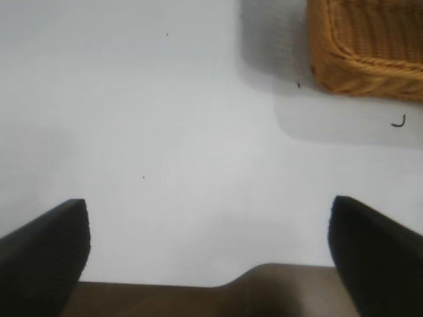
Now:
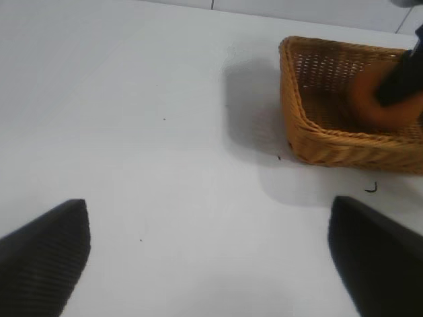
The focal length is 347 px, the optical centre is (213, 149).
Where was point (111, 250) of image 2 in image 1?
[113, 185]
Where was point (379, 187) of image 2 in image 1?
[407, 121]
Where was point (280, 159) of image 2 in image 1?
[300, 86]
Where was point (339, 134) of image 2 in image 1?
[376, 63]
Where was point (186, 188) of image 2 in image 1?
[193, 118]
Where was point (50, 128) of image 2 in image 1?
[36, 42]
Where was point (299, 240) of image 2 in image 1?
[313, 178]
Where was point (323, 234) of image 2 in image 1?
[340, 172]
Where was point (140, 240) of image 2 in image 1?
[143, 175]
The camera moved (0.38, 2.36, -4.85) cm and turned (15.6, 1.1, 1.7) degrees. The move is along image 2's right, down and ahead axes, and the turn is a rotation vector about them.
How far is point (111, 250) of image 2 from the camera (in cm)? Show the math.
Match in image 1: (113, 185)
Lens distortion: small
Corrected for the turn = (113, 185) rotated by (-15.6, -1.1, -1.7) degrees = (101, 290)
Shift in y = 290 - 250 = 40 px
Pixels from centre = 290 - 149 = 141 px
Depth = (focal length * move down - pixels from centre * move ahead) / shift = (347 * 2.36 - 141 * (-4.85)) / 40 = (818.92 - (-683.85)) / 40 = 1502.77 / 40 = 37.6 cm
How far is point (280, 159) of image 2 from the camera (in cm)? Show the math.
Match in image 1: (300, 86)
Lens distortion: small
Corrected for the turn = (300, 86) rotated by (-15.6, -1.1, -1.7) degrees = (291, 179)
Shift in y = 179 - 159 = 20 px
Pixels from centre = 179 - 149 = 30 px
Depth = (focal length * move down - pixels from centre * move ahead) / shift = (347 * 2.36 - 30 * (-4.85)) / 20 = (818.92 - (-145.5)) / 20 = 964.42 / 20 = 48.2 cm
